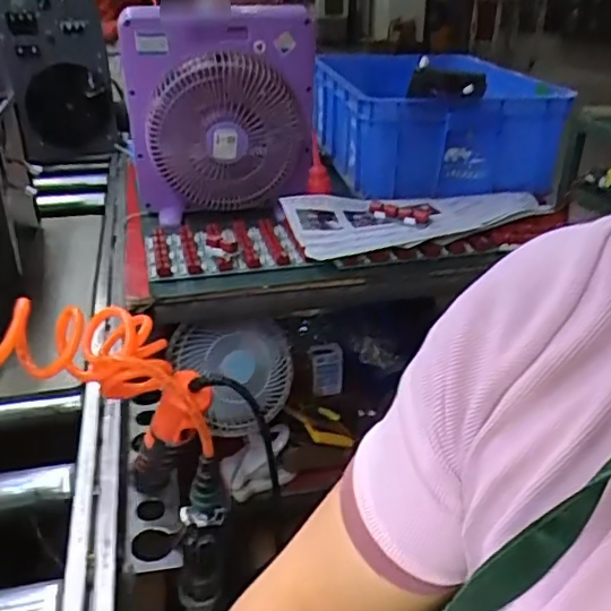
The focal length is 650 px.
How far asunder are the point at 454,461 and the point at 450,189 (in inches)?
41.67

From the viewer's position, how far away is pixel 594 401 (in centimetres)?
21.7

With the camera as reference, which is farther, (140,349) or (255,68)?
(255,68)

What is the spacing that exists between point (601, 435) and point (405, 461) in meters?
0.08

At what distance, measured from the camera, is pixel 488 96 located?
122.0 cm

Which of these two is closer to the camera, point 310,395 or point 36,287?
point 36,287

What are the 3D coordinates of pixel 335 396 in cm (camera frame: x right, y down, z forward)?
(6.3, 19.1, 136.9)

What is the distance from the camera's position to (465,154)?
4.101 ft

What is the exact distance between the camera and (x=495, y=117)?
1.24 meters

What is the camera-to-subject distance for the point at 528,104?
1237mm

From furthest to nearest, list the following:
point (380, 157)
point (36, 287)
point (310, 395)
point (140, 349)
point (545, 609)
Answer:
point (310, 395), point (380, 157), point (36, 287), point (140, 349), point (545, 609)

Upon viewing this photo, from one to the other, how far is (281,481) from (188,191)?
0.54m

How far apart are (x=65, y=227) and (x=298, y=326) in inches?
21.23

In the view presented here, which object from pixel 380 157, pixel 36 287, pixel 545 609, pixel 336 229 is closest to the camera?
pixel 545 609

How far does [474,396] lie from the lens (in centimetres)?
24.2

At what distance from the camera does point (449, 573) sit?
0.28 metres

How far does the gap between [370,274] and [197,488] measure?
52.3 centimetres

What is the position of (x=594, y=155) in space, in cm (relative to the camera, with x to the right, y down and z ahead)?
(51.7, -26.8, 116.5)

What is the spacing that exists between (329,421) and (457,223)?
17.23 inches

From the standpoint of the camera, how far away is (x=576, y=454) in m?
0.22

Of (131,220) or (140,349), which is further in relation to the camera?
(131,220)

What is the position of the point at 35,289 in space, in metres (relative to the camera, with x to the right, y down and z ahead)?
(-0.408, -0.025, 0.984)

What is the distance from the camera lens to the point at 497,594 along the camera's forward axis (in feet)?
0.76
